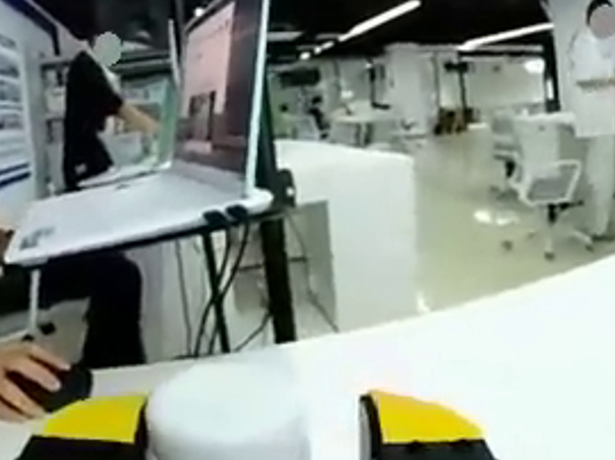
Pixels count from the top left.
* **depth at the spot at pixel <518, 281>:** 256.4 centimetres
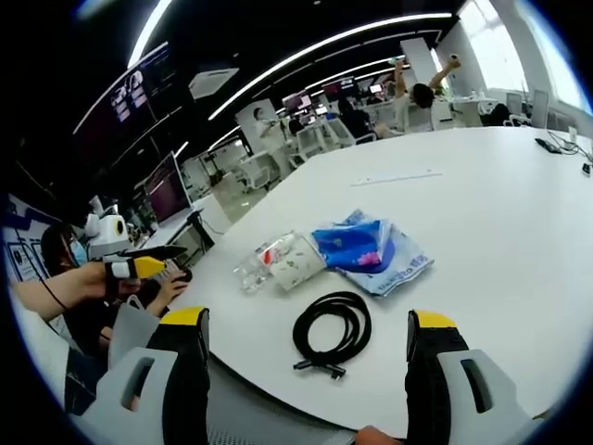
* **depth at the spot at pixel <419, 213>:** 35.8 centimetres
